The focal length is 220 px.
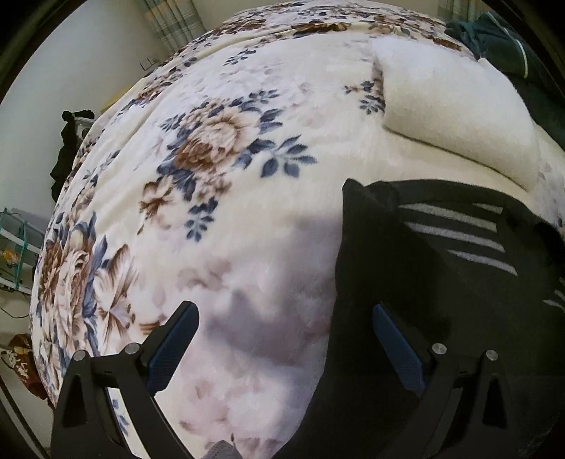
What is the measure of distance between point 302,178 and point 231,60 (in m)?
0.347

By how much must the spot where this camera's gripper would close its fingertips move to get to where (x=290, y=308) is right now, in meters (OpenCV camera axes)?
(0.004, 0.012, 0.015)

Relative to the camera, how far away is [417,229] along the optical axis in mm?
148

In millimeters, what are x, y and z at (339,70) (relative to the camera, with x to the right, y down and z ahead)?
(81, -252, 240)

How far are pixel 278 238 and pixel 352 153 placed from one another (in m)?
0.107

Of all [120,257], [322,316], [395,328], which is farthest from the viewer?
[120,257]

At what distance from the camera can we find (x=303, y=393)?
12.3 centimetres

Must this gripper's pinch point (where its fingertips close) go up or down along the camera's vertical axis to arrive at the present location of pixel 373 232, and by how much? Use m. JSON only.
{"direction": "up", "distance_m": 0.040}

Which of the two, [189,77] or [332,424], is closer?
[332,424]

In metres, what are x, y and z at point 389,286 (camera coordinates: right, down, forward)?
(0.063, 0.028, 0.118)

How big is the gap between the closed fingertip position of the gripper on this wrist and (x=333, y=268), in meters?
0.043

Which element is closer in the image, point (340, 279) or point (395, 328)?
point (395, 328)

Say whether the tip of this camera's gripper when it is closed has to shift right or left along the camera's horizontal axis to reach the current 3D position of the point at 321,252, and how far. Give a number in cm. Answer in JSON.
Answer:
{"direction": "right", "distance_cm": 2.7}

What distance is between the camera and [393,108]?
0.165 meters

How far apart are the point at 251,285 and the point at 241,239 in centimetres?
3.7

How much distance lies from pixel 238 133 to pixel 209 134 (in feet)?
0.131

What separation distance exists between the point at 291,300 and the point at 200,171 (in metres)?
0.153

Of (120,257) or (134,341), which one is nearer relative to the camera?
(134,341)

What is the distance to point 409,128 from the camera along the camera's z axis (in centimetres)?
17.3

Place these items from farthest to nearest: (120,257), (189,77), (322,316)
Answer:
(189,77)
(120,257)
(322,316)

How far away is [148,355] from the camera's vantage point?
62 mm

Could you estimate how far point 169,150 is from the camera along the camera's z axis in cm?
22.8

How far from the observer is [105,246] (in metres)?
0.198

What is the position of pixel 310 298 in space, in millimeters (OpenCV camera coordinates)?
(18, 40, 146)

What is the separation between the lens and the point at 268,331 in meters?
0.142

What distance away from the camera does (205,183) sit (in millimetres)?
193

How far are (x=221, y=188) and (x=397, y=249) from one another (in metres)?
0.153
